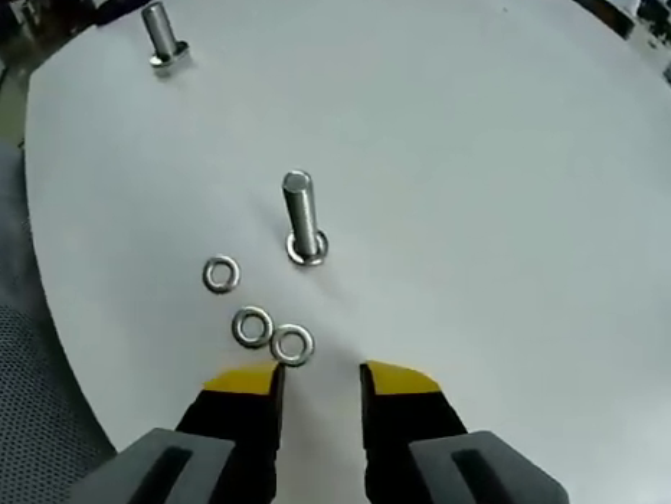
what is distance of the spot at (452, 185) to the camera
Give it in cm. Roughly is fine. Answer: 17
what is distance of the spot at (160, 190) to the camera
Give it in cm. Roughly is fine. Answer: 16
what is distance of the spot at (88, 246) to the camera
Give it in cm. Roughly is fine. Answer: 14
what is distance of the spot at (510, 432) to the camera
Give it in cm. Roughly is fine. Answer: 12
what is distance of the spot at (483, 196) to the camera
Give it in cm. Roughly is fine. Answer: 16
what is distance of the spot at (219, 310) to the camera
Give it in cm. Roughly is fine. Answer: 14
